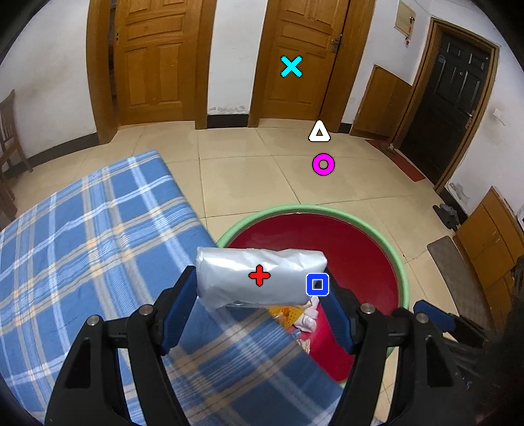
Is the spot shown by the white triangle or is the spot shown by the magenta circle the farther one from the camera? The spot shown by the white triangle.
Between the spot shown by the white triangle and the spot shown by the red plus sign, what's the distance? Approx. 206.8 centimeters.
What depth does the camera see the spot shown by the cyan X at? Approx. 147.8 centimeters.
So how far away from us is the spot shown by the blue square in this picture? Approx. 10.9 centimeters.
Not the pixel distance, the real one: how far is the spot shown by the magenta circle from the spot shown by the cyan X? Approx. 103.9 centimeters.
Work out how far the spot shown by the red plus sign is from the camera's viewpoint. Approx. 9.7 centimeters.
